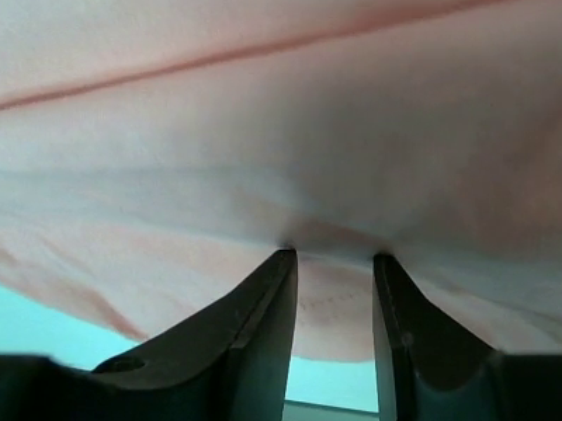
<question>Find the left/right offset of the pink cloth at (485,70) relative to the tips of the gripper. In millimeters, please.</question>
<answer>Best guess: 29 millimeters right.</answer>
